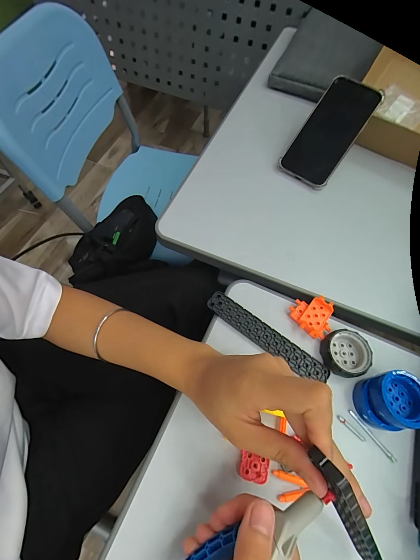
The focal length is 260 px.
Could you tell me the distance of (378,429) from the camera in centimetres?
26.3

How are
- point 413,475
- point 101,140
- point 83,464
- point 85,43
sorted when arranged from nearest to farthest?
point 413,475
point 83,464
point 85,43
point 101,140

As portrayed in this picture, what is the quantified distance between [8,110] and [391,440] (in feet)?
2.318

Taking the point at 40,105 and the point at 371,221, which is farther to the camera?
the point at 40,105

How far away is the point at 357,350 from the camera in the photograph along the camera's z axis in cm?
29.1

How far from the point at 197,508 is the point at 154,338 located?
15.2 centimetres

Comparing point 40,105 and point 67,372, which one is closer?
point 67,372

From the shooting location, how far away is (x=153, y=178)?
37.32 inches

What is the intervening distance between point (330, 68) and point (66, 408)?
0.704m

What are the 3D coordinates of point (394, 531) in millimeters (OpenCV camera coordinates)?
(160, 219, 228)

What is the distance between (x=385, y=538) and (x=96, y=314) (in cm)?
34.9

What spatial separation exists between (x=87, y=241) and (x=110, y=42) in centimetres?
84.5

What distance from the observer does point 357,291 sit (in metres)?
0.551

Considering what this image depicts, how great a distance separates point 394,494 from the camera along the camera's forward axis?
23.9 cm

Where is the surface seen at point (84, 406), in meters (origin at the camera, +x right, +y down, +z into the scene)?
(-0.177, 0.180, 0.371)

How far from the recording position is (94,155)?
130.0 centimetres

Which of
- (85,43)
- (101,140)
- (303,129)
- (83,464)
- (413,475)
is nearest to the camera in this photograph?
(413,475)

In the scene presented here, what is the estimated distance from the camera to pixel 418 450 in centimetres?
24.9

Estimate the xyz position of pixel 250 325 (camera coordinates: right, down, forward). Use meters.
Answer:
(0.045, 0.052, 0.295)

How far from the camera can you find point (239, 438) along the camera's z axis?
0.179 metres

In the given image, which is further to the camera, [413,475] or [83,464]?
[83,464]

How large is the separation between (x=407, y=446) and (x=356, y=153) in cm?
38.6

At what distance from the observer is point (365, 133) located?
1.299ft
